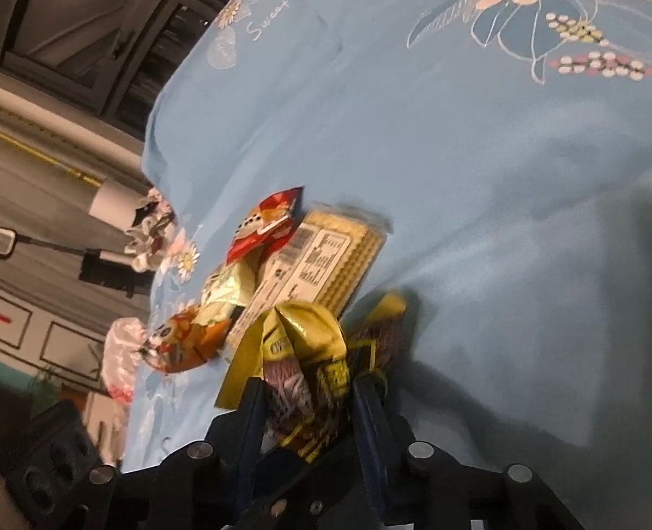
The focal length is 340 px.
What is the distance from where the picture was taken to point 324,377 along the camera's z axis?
0.116 m

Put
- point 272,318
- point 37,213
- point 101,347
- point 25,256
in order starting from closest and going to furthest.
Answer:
point 272,318, point 37,213, point 25,256, point 101,347

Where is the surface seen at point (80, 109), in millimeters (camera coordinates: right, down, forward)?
(-1032, -707, 1047)

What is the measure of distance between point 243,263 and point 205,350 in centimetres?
8.7

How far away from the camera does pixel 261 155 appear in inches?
16.06

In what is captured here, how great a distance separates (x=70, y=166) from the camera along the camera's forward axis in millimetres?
1036

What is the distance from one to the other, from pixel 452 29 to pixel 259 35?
35.3 centimetres

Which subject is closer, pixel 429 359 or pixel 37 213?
pixel 429 359

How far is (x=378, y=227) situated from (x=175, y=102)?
595mm

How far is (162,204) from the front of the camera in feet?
2.424

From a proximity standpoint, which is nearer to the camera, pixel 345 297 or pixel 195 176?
pixel 345 297

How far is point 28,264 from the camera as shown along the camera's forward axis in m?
1.433

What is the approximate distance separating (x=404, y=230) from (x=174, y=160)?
60.6 centimetres

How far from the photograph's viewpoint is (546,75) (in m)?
0.134

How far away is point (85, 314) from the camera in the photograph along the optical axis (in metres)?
1.850

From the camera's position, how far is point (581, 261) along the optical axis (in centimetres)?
9.3

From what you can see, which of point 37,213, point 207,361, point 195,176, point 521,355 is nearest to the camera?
point 521,355

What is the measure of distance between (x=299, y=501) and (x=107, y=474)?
0.208ft

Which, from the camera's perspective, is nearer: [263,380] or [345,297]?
[263,380]

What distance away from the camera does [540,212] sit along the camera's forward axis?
0.114 meters

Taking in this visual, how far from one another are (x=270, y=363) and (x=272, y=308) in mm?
21

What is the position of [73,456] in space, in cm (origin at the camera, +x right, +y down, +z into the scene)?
(-11.3, 8.3, 10.0)

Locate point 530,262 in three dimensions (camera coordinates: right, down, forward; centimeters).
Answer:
(7.7, -0.3, 11.0)
